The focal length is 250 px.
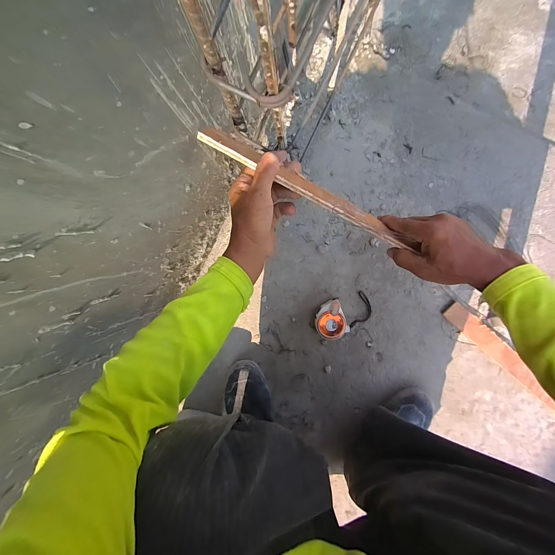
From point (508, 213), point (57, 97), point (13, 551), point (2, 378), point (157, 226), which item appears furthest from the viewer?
point (508, 213)

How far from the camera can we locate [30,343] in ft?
0.803

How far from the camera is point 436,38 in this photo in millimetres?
507

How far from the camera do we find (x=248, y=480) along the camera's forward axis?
19.1 cm

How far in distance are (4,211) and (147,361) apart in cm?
15.5

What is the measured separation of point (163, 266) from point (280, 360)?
32.0 centimetres

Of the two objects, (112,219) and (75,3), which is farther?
(112,219)

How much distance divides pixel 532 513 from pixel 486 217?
49.0cm

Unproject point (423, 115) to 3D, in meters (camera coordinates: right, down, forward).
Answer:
(0.295, -0.327, 0.494)

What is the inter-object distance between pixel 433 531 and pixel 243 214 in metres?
0.346

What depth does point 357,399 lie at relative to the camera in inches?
21.79

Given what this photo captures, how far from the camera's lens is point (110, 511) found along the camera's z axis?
0.520ft

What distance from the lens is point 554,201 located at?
0.482 m

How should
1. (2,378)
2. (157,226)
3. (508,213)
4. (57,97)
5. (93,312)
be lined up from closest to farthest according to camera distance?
1. (57,97)
2. (2,378)
3. (93,312)
4. (157,226)
5. (508,213)

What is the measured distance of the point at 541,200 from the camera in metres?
0.486

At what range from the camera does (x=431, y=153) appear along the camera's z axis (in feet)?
1.645

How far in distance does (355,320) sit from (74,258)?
480mm

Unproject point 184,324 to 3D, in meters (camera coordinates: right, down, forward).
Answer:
(-0.094, 0.047, 0.261)

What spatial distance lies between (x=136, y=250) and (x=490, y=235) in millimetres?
641

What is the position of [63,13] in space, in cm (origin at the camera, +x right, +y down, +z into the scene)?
(-12.5, -15.4, 14.9)

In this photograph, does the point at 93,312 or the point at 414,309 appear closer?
the point at 93,312

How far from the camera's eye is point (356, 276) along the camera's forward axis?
53.7 cm

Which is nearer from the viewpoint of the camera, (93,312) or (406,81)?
(93,312)
